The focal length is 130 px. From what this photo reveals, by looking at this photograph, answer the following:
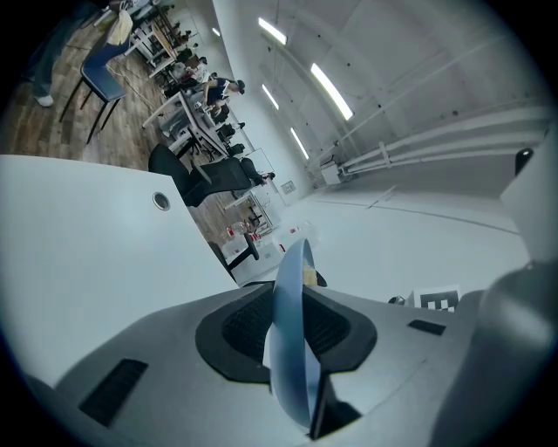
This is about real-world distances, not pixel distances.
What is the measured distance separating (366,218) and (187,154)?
3.298m

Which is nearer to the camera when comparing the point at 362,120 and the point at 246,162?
the point at 246,162

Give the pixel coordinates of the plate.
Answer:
(292, 336)

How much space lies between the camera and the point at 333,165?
10.322ft

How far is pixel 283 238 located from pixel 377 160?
1.881 metres

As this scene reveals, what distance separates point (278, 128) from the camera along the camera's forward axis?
481.3 cm

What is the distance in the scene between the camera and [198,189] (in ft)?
3.306

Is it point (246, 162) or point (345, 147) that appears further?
point (345, 147)

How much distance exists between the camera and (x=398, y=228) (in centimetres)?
91.7

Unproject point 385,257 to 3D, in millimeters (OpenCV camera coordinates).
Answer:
(705, 243, 755)

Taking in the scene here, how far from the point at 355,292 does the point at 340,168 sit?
3.092 meters

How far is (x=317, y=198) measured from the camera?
3.853 metres

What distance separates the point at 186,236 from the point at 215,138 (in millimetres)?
2163

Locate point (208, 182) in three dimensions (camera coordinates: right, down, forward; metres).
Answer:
(-0.532, -0.292, 0.863)

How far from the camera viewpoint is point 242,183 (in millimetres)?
1228

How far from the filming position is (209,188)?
1.108 m

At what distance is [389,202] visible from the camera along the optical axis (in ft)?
4.528

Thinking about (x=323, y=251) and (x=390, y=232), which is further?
(x=323, y=251)
